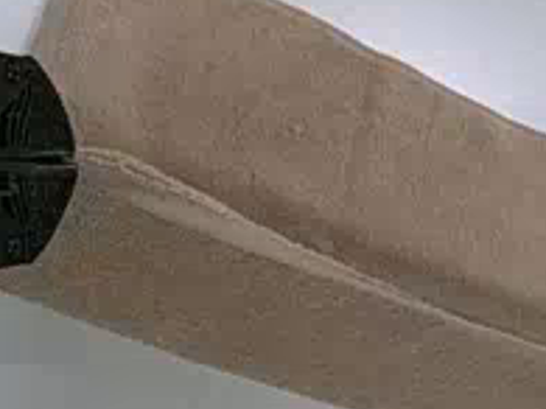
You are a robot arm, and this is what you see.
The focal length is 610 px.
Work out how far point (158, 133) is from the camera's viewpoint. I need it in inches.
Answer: 12.6 inches
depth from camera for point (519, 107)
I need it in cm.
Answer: 45.7 centimetres
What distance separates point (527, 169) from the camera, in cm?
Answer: 44.2 centimetres
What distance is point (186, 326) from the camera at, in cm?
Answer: 28.7 centimetres
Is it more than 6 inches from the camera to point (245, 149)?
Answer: yes
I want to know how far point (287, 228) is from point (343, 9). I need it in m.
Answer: 0.158 metres
